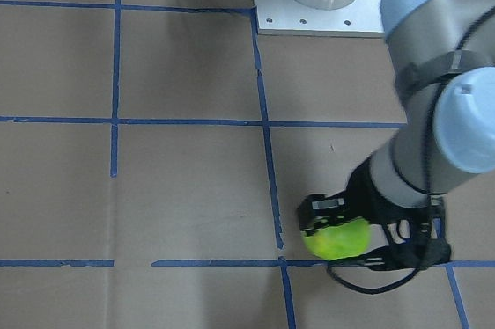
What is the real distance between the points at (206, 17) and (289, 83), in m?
0.193
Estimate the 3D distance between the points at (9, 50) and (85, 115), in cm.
18.6
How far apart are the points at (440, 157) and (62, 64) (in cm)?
67.2
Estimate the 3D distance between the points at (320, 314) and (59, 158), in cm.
44.1
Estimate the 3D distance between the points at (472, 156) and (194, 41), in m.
0.635
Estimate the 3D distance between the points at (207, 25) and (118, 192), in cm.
36.8
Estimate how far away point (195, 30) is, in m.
1.079
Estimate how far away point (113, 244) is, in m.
0.866
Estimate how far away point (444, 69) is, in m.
0.514
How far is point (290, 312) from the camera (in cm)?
83.0
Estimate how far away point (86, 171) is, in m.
0.923
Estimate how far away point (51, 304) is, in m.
0.821
